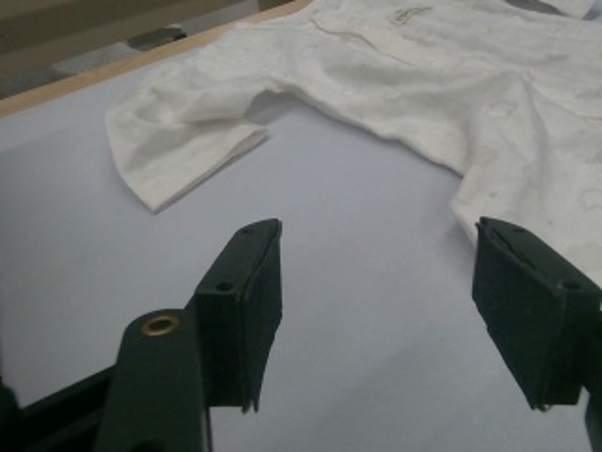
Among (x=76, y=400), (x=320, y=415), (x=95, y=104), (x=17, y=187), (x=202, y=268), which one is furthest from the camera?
(x=95, y=104)

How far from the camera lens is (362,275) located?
0.584ft

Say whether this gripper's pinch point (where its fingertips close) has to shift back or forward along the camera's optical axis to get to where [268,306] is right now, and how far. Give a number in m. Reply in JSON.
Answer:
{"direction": "back", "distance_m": 0.025}

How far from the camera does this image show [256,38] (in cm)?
38.3

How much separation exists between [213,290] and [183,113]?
0.239m

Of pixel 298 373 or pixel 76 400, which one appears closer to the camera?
pixel 76 400

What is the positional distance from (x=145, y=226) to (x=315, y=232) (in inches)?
3.61

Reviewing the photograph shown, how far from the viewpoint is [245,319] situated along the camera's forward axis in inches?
2.85

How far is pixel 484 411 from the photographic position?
13.1cm

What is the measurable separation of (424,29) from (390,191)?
0.703 feet

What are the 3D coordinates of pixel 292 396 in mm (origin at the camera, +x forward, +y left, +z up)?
(147, 3, -61)

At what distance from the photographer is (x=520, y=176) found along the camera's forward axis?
203 mm

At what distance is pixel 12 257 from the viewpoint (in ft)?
0.730

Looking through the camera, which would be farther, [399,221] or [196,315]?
[399,221]

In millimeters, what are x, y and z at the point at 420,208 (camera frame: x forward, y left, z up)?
(200, -60, 9)

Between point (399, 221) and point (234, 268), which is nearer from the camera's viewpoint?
point (234, 268)

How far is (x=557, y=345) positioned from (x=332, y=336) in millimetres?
101

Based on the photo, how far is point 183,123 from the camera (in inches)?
11.03

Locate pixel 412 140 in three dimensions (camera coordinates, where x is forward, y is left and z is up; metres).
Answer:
(0.236, -0.066, 0.051)

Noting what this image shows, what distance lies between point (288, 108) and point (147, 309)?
0.167 metres

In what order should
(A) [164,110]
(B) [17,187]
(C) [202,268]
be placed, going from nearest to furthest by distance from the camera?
1. (C) [202,268]
2. (B) [17,187]
3. (A) [164,110]

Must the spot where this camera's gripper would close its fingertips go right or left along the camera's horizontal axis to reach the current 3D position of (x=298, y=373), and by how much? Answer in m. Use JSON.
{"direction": "left", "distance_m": 0.021}

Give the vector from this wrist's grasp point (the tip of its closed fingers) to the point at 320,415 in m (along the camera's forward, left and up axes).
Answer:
(0.030, 0.014, -0.059)

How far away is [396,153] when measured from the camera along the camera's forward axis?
0.233 m

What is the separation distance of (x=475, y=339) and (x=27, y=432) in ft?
0.449

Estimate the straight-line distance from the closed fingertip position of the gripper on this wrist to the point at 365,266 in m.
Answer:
0.072

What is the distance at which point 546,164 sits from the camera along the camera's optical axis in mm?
206
